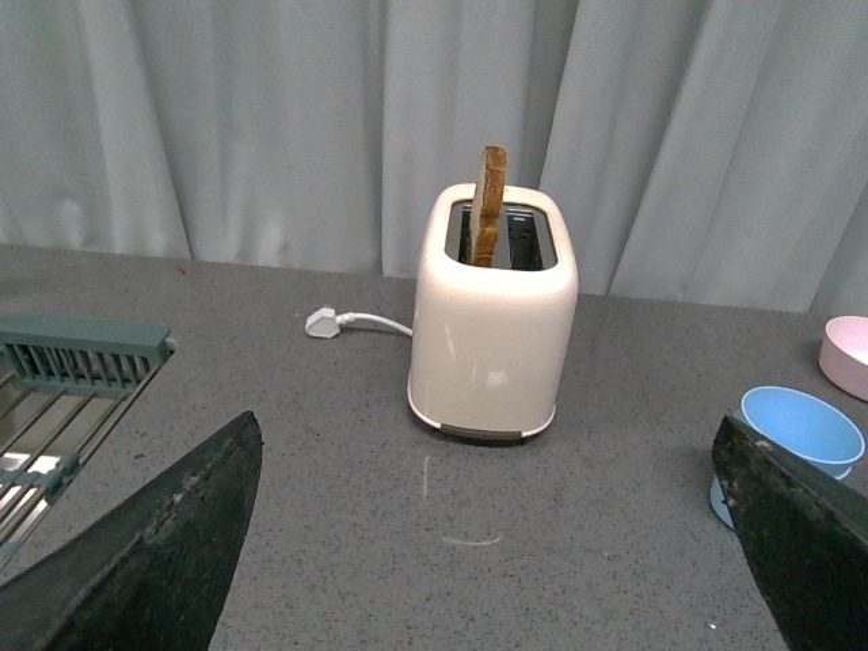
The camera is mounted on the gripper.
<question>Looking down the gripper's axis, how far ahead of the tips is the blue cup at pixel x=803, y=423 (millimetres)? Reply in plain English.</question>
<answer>About 249 millimeters.</answer>
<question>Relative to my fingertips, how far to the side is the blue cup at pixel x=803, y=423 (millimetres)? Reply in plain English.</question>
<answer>280 millimeters to the right, approximately.</answer>
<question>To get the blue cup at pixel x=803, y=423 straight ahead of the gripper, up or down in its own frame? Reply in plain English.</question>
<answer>Move down.</answer>
